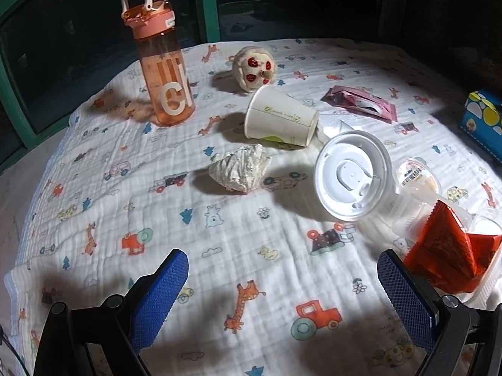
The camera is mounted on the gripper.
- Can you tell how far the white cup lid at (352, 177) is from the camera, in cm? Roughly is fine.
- ~24 cm
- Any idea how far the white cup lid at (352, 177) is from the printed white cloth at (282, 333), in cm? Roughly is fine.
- ~17 cm
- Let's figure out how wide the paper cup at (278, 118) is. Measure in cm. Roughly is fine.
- ~6 cm
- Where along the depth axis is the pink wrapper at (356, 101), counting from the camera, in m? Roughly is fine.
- ~0.36 m
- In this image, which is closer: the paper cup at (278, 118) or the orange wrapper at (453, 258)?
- the orange wrapper
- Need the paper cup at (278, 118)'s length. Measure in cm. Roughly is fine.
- ~9 cm
